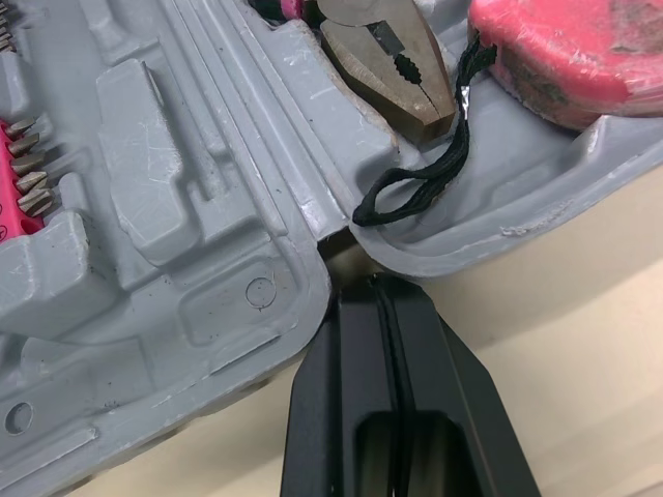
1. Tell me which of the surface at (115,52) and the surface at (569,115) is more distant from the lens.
surface at (115,52)
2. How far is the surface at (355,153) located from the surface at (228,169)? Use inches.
1.4
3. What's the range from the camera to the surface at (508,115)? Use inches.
4.0
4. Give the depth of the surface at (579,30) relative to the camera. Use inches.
3.4
